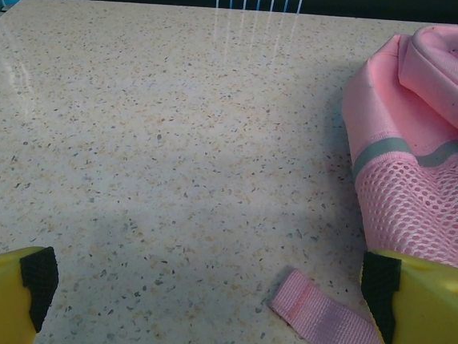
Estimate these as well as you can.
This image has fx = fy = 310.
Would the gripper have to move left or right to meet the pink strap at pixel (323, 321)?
Right.
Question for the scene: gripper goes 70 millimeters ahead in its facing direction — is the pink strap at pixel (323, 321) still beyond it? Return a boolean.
False
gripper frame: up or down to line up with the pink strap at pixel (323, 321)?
Down.
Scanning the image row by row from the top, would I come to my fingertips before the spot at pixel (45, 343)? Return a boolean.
True.
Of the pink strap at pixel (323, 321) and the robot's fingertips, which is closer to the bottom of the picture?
The pink strap at pixel (323, 321).
